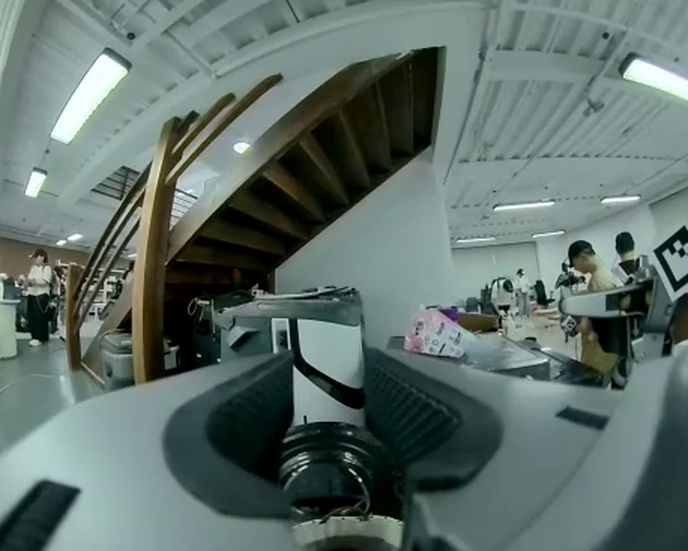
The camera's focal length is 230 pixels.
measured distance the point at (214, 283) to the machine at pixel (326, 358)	5 ft
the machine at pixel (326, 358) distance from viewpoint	3 ft
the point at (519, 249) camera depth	16 ft
